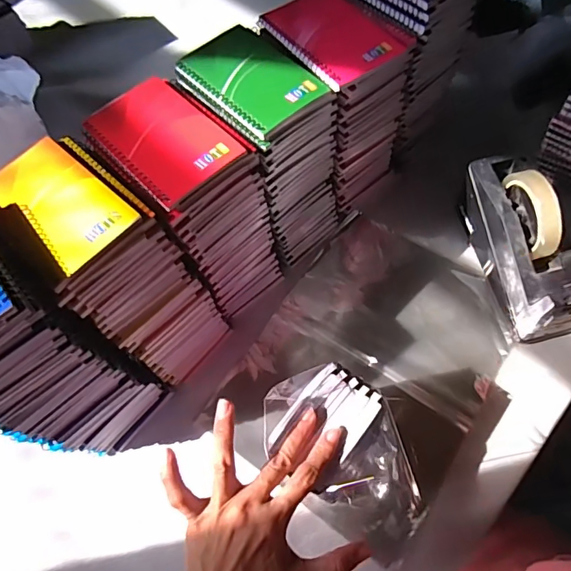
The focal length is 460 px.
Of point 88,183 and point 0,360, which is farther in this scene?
point 88,183

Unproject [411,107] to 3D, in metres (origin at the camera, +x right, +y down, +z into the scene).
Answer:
(0.154, -0.216, 0.541)

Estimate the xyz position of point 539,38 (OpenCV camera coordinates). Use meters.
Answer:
(0.352, -0.342, 0.598)

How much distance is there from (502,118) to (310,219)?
359mm

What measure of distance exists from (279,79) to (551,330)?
0.383 m

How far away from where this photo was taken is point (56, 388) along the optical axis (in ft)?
1.302

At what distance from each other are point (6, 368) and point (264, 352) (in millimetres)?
269

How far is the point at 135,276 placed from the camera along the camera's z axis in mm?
392

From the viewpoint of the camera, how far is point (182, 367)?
1.718 feet

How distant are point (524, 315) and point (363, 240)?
235 mm

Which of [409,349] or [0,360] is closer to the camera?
[0,360]

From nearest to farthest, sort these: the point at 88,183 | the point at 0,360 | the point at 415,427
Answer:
the point at 0,360
the point at 88,183
the point at 415,427

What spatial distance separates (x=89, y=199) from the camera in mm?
379

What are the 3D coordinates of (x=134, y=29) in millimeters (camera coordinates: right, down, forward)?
(-256, -443, 825)

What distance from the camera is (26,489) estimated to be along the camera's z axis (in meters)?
0.510

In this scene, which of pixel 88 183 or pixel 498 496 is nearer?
pixel 88 183

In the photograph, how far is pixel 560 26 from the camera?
591 millimetres

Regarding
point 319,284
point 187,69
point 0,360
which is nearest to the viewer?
point 0,360

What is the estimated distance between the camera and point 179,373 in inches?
20.68

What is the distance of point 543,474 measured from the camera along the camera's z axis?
3.147 ft

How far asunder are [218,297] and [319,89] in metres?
0.235

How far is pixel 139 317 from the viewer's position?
16.96 inches

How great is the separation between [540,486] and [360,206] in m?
0.814
